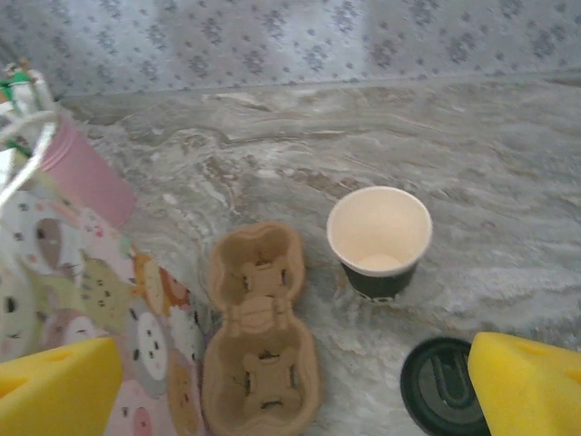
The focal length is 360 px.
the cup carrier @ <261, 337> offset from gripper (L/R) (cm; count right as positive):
-3
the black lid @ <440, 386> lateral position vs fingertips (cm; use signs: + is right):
13
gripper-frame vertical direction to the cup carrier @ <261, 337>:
down
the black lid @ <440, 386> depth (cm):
31
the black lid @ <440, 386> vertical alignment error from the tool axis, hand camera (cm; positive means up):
-19
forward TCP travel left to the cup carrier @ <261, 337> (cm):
19
